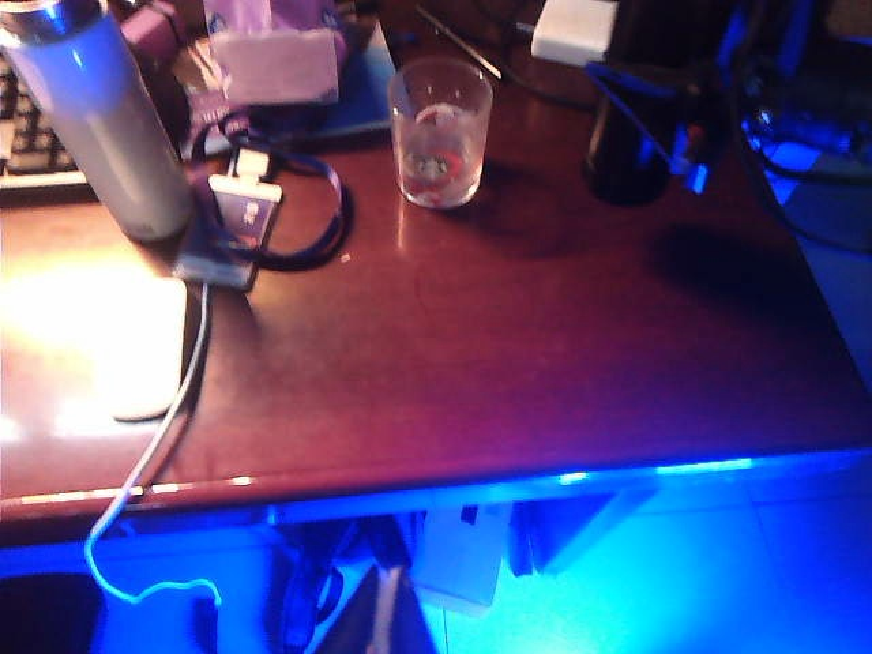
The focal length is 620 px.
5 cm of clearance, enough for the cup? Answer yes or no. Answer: no
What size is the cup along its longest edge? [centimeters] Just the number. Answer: 11.8
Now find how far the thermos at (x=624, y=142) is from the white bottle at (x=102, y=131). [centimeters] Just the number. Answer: 34.1
